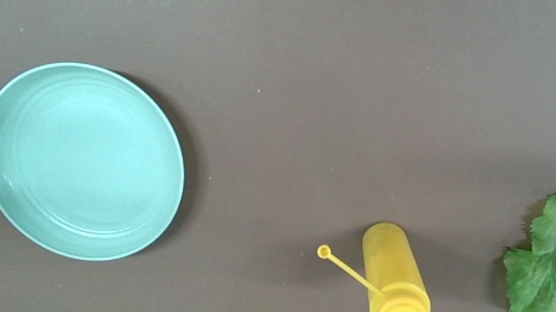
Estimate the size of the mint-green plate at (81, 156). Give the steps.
Physical size ≈ 19.9 cm
Opposite edges: (6, 85), (157, 236)
Size in pixels = √((157 - 6)² + (236 - 85)²) = 214 px
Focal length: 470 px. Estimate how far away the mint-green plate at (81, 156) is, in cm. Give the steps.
Distance from the camera = focal length × physical size / size in pixels = 470 × 19.9 / 214 = 43.7 cm
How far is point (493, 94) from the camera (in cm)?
45.9
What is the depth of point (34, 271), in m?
0.513
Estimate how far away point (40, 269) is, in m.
0.512
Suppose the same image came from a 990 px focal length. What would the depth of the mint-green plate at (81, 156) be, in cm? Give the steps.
Distance from the camera = focal length × physical size / size in pixels = 990 × 19.9 / 214 = 92.1 cm
